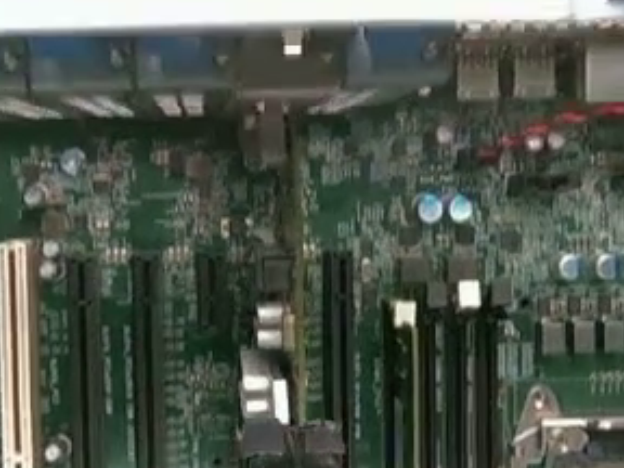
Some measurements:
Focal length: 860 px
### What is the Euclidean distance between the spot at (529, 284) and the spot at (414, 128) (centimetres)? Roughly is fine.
6

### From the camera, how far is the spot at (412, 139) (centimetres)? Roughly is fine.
28

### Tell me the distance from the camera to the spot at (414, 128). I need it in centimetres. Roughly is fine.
28

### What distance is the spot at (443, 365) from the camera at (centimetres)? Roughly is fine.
29

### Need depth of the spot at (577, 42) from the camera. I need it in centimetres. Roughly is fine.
25

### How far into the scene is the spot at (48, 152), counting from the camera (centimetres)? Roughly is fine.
27

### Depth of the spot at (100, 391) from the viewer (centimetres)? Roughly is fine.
27

